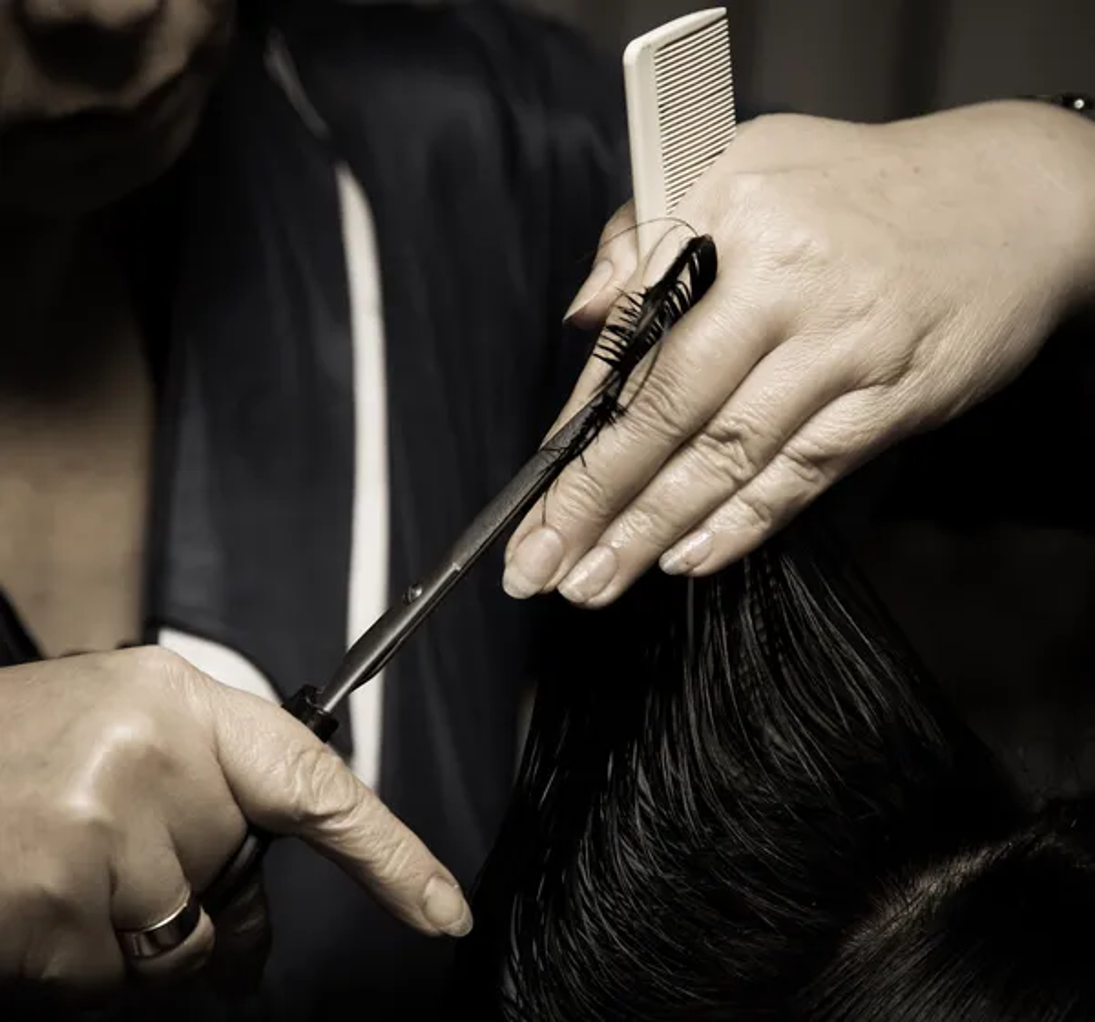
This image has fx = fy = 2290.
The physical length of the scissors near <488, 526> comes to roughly 17 cm.
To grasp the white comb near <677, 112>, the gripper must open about 2 cm.
